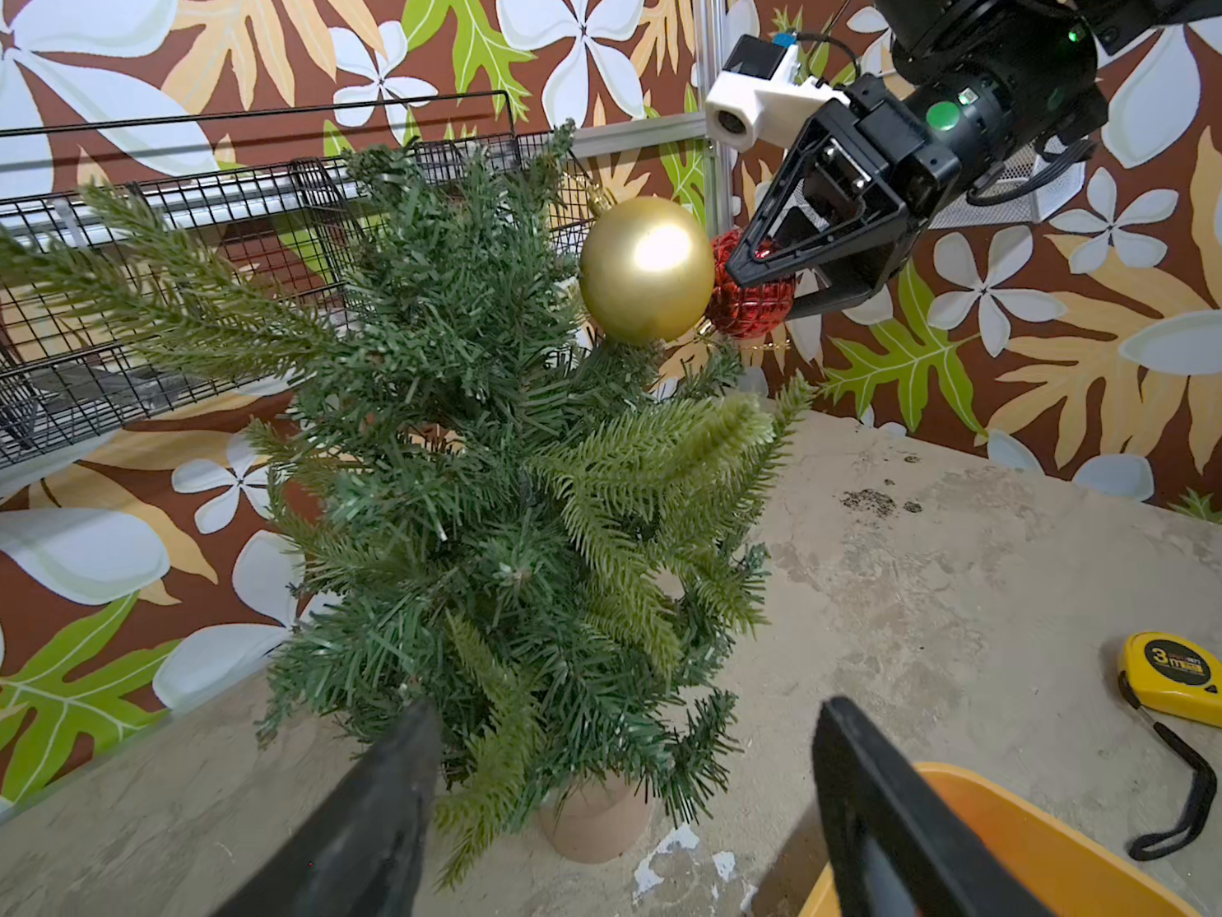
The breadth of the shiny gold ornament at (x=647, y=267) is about 5 cm.
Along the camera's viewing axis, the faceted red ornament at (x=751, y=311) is 29 cm out.
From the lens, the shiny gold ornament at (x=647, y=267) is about 21 cm away.
